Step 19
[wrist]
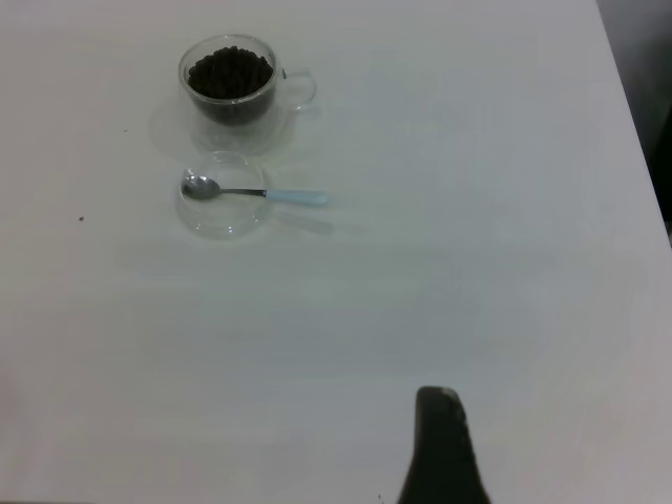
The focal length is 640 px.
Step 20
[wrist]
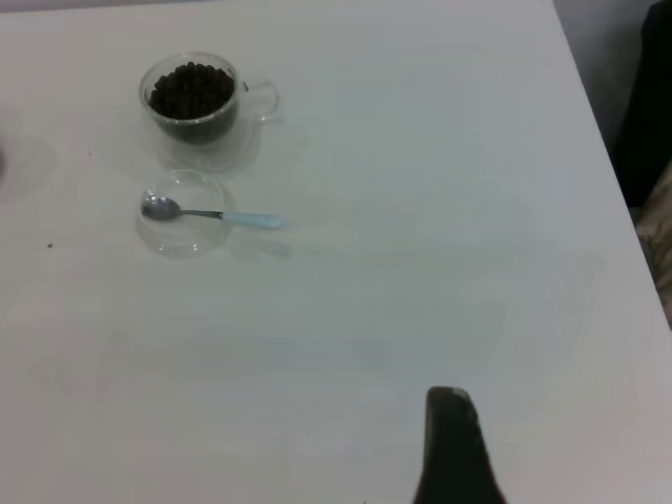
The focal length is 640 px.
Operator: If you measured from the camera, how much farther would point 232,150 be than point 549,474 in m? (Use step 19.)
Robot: around 0.155 m
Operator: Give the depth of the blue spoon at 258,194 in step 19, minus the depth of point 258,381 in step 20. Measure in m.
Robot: 0.085 m
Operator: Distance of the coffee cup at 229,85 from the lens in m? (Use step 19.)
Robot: around 0.564 m
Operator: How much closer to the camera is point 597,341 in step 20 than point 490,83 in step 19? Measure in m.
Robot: 0.142 m
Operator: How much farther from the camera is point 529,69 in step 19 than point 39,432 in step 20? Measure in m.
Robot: 0.176 m
